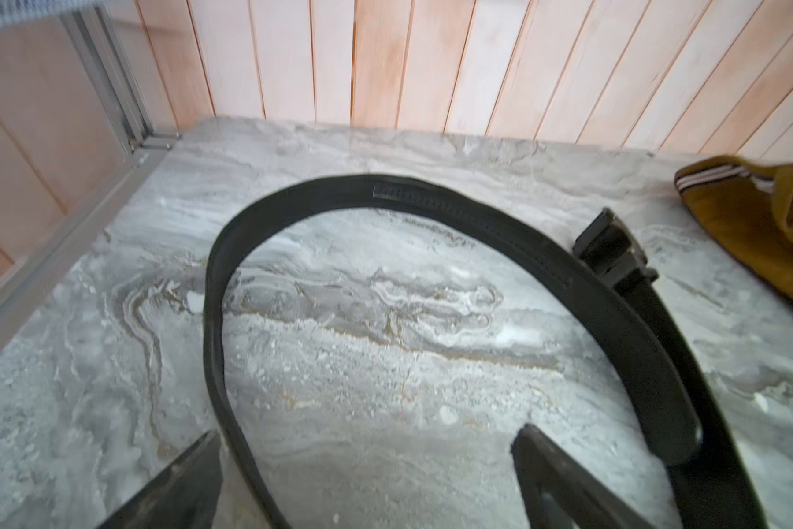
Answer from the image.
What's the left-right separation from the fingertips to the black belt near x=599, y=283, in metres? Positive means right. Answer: +0.161
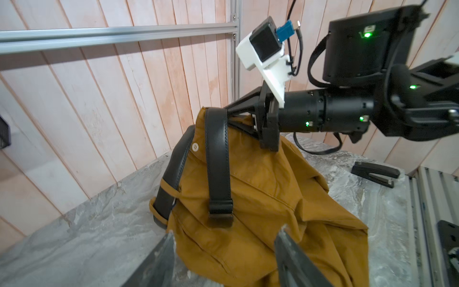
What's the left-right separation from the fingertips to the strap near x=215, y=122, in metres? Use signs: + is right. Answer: -0.014
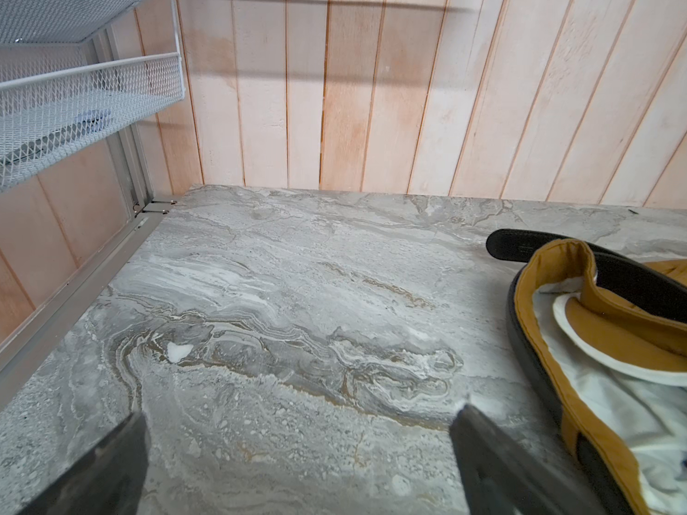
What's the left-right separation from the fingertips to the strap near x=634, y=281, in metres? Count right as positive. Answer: +0.278
